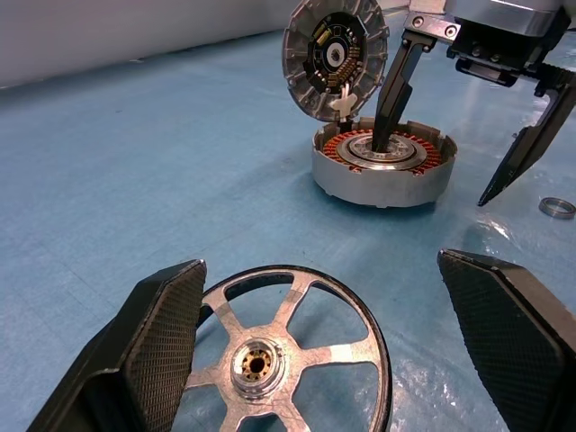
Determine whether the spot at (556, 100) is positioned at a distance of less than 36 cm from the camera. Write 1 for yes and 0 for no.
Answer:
1
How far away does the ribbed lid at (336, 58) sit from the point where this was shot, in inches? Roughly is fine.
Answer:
10 in
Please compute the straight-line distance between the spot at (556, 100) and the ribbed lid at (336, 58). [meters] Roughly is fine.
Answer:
0.14 m
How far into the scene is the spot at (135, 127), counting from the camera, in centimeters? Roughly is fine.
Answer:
35 cm
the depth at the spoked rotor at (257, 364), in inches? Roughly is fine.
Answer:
5 in
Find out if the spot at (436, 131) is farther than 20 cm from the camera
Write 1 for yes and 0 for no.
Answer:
1
